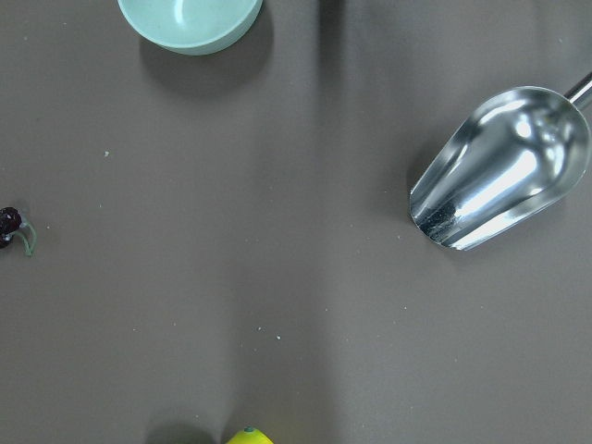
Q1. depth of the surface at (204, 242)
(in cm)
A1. I'd estimate 40.5 cm.

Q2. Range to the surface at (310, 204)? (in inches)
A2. Estimated at 15.5 in.

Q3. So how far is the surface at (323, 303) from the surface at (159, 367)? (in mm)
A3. 167 mm or so.

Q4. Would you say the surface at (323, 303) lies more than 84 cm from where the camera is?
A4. no

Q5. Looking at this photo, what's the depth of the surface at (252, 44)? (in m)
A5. Looks like 0.411 m.

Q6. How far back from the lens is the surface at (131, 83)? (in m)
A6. I'd estimate 0.425 m.

